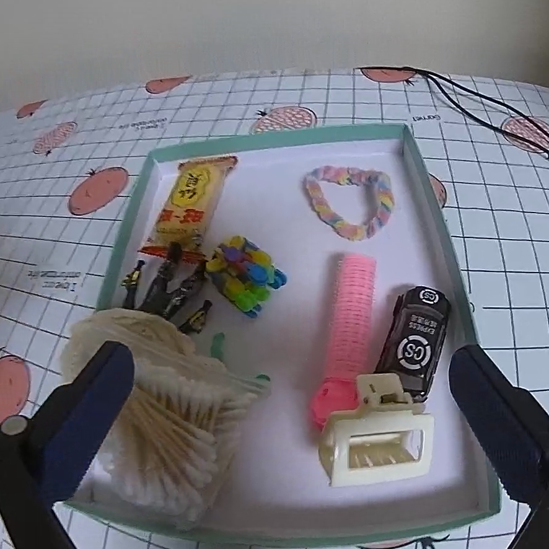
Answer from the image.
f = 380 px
To spot the teal-rimmed white tray at (432, 192) near the beginning of an edge-to-edge sweep of the photo, should the sweep begin at the left or right edge?
A: left
B: right
Answer:
B
Reading this image like a line of English text, which would you reach first, the colourful toy at (245, 274) or the black toy car at (417, 342)?
A: the colourful toy
B: the black toy car
Answer:
A
Knock the yellow snack packet at (191, 206) into the pink hair roller at (346, 328): which way does the pink hair roller at (346, 328) go on camera, right or left?
A: left
B: right
Answer:
B
To slide the colourful toy at (245, 274) toward the black toy car at (417, 342), which way do I push it, right or left, from the camera's view?
A: right
B: left
Answer:
A
Suppose the picture is mirrored top-to-bottom. Is the pink hair roller at (346, 328) then to the right or left of the yellow snack packet at (191, 206)?
A: right
B: left
Answer:
A
Which is nearer to bumping into the top border of the picture: the black toy car at (417, 342) or the yellow snack packet at (191, 206)?
A: the black toy car
B: the yellow snack packet
Answer:
B
